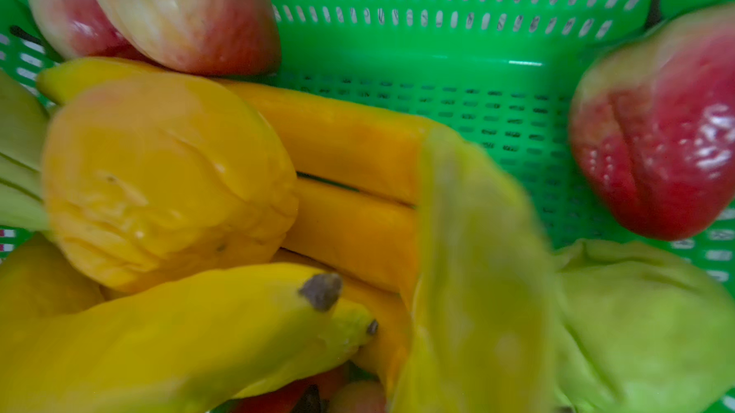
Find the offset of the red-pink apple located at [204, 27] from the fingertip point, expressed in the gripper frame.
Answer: Approximately 64 millimeters left, 108 millimeters up and 63 millimeters forward.
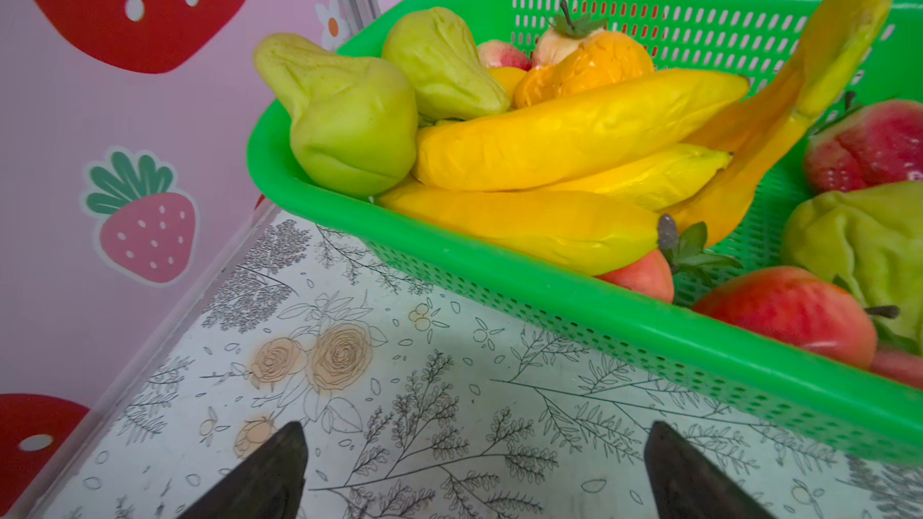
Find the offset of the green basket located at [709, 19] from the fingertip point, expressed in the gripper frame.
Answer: Approximately 166 millimeters right, 111 millimeters up and 217 millimeters forward.
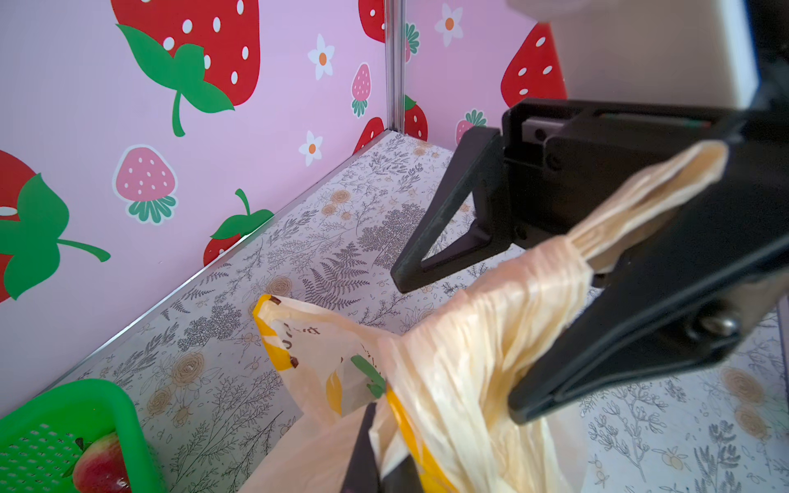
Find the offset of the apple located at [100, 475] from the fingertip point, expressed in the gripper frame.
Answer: Approximately 252 millimeters left, 184 millimeters down and 80 millimeters forward.
